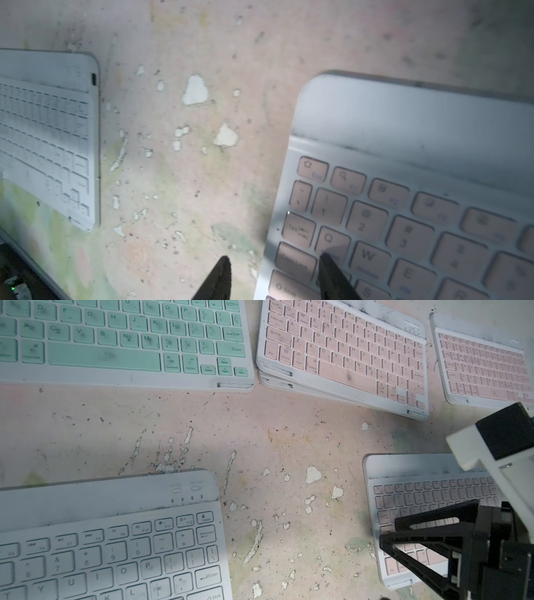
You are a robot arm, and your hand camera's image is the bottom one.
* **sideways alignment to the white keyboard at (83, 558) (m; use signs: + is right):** -0.156
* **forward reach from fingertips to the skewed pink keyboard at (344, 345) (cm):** 24.1
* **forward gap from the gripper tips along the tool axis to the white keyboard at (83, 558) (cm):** 5.8
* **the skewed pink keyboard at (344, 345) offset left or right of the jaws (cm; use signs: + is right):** 7.4
